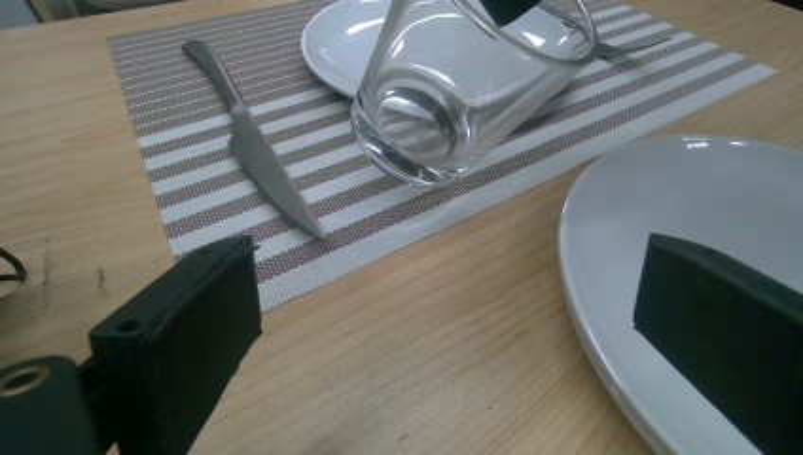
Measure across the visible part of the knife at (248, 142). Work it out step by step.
Physical span ≈ 2.0 cm
Edge pixels: (233, 152), (262, 134)
Span in the image = √((262 - 233)² + (152 - 134)²) = 34 px
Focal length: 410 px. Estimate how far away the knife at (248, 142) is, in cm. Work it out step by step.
Distance = focal length × physical span / span in the image = 410 × 2.0 / 34 = 24.1 cm
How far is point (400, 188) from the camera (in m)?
0.223
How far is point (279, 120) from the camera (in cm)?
26.0
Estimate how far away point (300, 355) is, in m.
0.160
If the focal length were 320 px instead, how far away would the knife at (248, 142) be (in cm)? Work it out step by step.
Distance = focal length × physical span / span in the image = 320 × 2.0 / 34 = 18.8 cm
